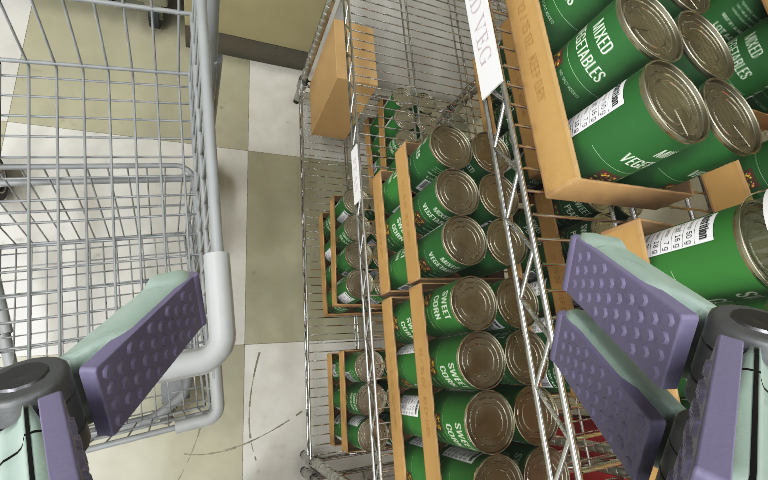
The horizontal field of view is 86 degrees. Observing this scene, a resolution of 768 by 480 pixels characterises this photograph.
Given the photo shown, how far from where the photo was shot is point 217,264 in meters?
0.360

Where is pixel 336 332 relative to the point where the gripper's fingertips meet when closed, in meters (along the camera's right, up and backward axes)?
(-0.153, -0.280, -1.213)

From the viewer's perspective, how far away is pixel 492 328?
619 mm

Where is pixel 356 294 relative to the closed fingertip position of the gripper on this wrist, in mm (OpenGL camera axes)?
(-68, -117, -908)

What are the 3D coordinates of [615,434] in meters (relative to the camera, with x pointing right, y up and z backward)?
(0.057, -0.048, -0.102)

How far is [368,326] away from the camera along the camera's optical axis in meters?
0.752

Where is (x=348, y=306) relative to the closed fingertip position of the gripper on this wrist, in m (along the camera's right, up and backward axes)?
(-0.095, -0.160, -0.988)

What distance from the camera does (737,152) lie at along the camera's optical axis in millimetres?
348

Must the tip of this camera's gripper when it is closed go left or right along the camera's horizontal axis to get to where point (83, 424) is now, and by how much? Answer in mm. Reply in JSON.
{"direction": "left", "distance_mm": 62}

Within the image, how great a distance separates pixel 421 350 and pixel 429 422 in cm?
9.8

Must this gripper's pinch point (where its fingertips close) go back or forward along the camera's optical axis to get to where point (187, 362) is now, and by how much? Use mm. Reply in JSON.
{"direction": "forward", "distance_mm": 203}

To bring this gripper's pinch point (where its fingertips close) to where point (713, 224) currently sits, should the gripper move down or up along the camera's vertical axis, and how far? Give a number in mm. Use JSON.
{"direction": "up", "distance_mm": 32}

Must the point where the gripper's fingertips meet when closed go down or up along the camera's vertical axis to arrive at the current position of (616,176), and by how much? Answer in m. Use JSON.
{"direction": "up", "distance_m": 0.077}

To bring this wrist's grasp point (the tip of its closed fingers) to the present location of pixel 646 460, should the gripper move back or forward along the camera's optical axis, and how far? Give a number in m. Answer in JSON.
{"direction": "back", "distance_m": 0.036}

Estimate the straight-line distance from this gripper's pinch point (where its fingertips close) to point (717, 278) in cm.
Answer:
32.8

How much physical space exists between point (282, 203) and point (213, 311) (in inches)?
42.73

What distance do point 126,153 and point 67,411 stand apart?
55.65 inches

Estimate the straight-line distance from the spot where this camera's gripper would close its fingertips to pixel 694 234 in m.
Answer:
0.333

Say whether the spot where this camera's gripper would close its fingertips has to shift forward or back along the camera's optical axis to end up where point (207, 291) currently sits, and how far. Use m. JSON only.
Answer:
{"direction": "forward", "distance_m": 0.230}

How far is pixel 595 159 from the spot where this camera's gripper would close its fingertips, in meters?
0.316
